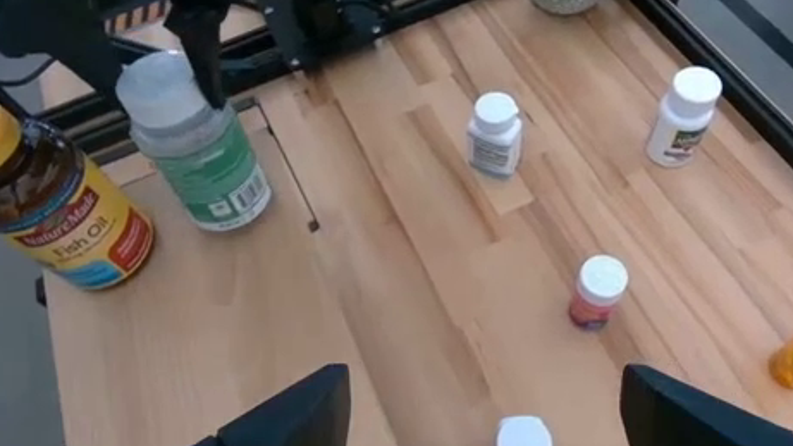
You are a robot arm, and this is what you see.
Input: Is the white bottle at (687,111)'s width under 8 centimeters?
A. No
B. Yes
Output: B
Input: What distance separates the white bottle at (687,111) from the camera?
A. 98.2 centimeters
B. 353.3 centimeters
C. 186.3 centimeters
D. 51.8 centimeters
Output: D
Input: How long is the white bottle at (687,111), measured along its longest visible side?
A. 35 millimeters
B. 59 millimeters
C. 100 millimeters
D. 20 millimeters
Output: C
